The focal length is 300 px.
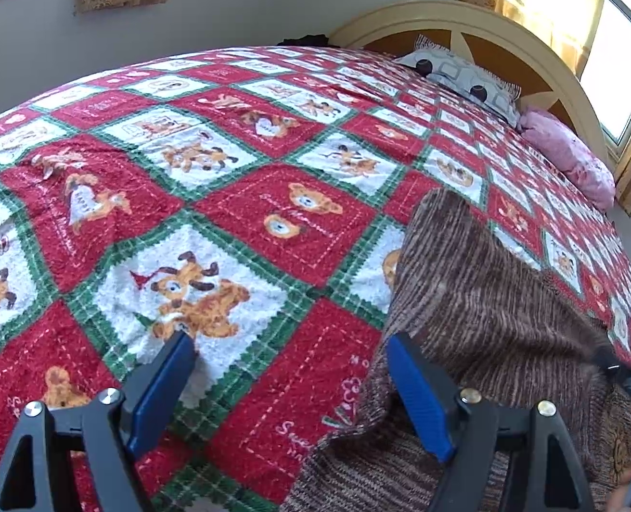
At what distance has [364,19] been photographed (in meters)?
1.241

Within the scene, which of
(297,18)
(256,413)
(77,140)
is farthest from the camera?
(297,18)

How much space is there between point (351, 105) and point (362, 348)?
35.1 cm

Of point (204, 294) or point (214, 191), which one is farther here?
point (214, 191)

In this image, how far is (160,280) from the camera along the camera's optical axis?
12.5cm

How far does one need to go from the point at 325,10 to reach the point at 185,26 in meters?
0.828

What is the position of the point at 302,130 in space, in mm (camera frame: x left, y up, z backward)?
(11, 126, -277)

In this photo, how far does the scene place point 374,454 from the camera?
9.6cm

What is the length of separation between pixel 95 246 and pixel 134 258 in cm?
2.5

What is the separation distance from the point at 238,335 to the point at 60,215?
5.15 inches

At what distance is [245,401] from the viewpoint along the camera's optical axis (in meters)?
0.103

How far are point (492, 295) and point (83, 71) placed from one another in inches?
54.19

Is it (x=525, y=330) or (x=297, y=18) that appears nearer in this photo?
(x=525, y=330)

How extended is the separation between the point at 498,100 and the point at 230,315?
1.390 meters

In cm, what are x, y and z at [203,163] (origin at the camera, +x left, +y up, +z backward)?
(8.2, 6.9, -20.0)

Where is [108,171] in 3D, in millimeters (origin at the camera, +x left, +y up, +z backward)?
(140, 59, -159)

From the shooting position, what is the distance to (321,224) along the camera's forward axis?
187mm

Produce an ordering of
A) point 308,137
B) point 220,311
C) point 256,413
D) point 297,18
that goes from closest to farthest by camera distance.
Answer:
point 256,413
point 220,311
point 308,137
point 297,18

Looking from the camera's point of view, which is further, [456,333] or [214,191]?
[214,191]

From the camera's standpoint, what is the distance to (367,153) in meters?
0.277

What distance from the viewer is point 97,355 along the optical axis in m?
0.091

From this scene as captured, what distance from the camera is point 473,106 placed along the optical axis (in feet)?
2.948

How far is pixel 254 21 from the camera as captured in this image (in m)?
1.322
